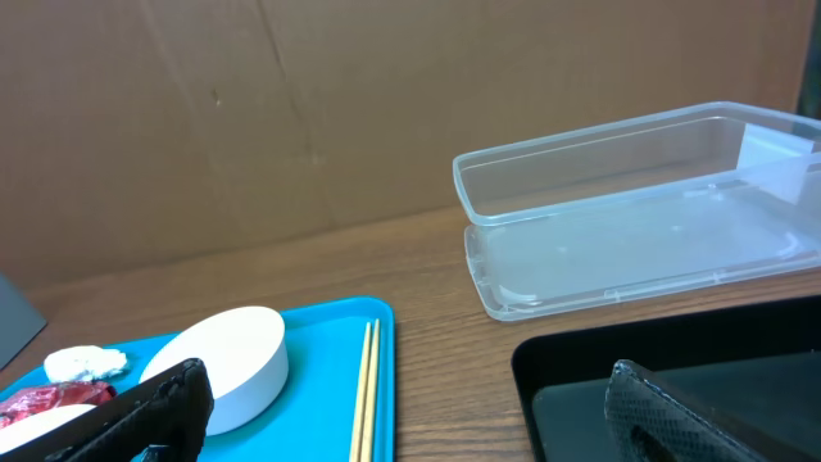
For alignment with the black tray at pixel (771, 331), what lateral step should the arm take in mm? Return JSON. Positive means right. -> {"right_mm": 247}
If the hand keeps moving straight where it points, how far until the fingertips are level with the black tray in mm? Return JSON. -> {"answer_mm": 156}
